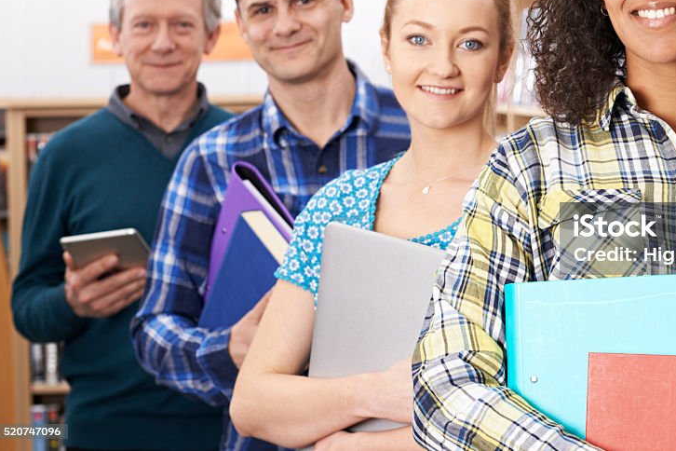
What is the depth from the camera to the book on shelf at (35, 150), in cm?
468.9
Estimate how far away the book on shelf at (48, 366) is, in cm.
470.1
